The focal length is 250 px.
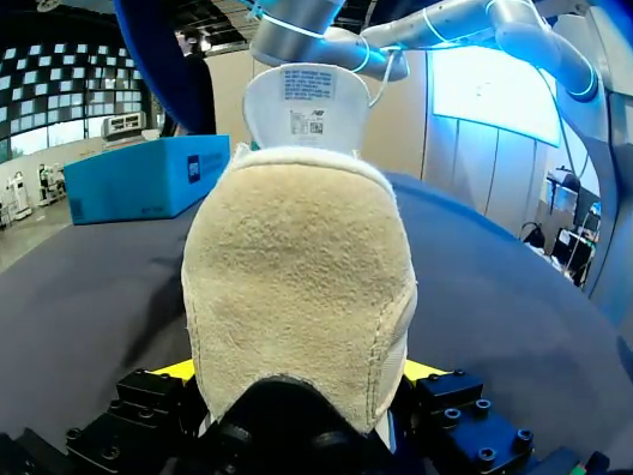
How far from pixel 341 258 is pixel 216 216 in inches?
1.29

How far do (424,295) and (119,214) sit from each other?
0.510 m

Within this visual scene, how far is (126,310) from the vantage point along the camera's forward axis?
0.166 m

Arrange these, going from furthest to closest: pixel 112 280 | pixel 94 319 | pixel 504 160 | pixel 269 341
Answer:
1. pixel 504 160
2. pixel 112 280
3. pixel 94 319
4. pixel 269 341

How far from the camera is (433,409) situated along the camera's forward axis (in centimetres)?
5.9

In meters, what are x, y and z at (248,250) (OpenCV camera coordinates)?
(-0.017, 0.003, 0.061)

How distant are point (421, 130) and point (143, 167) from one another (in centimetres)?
212.5

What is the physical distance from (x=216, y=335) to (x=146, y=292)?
18.5 centimetres

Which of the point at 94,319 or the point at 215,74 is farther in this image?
the point at 215,74

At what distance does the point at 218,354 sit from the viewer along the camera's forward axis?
0.203 feet

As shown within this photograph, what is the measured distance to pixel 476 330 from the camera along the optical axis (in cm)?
16.5

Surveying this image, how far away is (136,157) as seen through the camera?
1.102 ft

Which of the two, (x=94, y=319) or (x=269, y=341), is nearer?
(x=269, y=341)

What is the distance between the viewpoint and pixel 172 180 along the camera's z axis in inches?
14.62

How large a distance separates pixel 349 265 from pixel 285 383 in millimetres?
34

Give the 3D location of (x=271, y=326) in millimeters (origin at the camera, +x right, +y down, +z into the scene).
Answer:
(-11, 23, 61)

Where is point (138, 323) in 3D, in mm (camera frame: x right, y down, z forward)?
(-139, 64, 154)

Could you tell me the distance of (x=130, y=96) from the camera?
13.477 feet

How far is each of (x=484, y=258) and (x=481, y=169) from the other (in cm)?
225.6

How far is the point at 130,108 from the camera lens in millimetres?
4180

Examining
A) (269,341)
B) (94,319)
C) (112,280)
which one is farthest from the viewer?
(112,280)

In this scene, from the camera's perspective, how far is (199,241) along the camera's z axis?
6.2 centimetres
